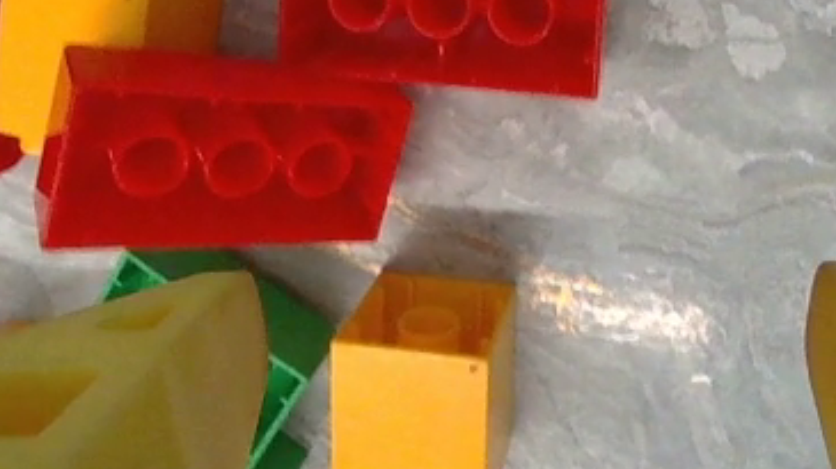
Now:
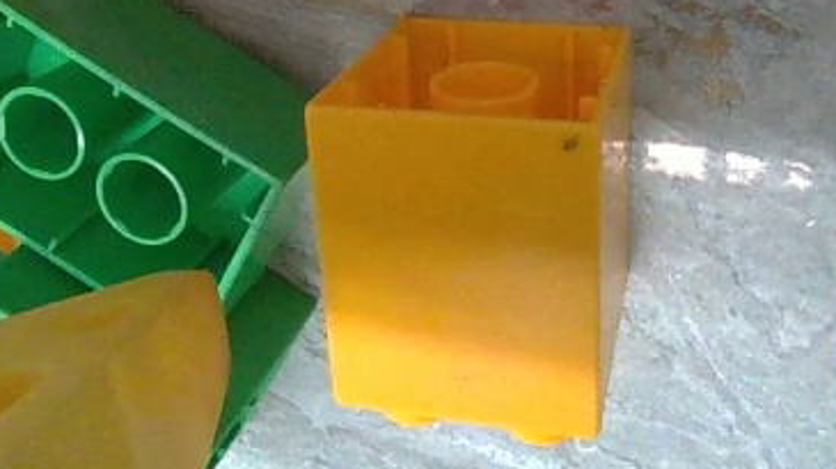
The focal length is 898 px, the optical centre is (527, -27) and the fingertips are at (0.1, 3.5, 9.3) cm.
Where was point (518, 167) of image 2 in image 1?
[444, 381]
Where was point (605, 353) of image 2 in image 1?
out of view
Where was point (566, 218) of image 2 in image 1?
[469, 410]
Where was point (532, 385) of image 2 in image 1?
out of view
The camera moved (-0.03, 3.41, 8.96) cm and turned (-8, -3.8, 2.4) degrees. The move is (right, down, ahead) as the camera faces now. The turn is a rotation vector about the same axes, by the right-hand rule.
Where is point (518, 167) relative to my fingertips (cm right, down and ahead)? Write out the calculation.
Match in image 1: (444, 381)
Lens distortion: small
Corrected for the turn = (444, 381) rotated by (8, 3.8, -2.4) degrees = (520, 239)
Parallax in y = 239 - 167 = 72 px
Pixels from centre = 239 - (-27) = 266 px
Depth = (focal length × move down - pixels from centre × move ahead) / parallax = (898 × 3.41 - 266 × 8.96) / 72 = (3062.18 - 2383.36) / 72 = 678.82 / 72 = 9.4 cm
Right of the camera = (x - centre x) × depth / focal length = (518 - 527) × 9.4 / 898 = -0.1 cm
Down from the camera = (y - centre y) × depth / focal length = (167 - (-27)) × 9.4 / 898 = 2.0 cm
Offset = (right, down, depth) - fingertips = (-0.1, 2.0, 9.4) - (0.1, 3.5, 9.3) = (-0.2, -1.5, 0.1) cm
Between the fingers? maybe
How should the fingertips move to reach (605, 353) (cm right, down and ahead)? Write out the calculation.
Match in image 1: out of view, so can't triangulate
Depth ≈ 10.0 cm
Right of the camera = (x - centre x) × depth / focal length = (605 - 527) × 10.0 / 898 = 0.9 cm
Down from the camera = (y - centre y) × depth / focal length = (353 - (-27)) × 10.0 / 898 = 4.2 cm
Offset = (right, down, depth) - fingertips = (0.9, 4.2, 10.0) - (0.1, 3.5, 9.3) = (0.8, 0.7, 0.7) cm
Between the fingers? yes
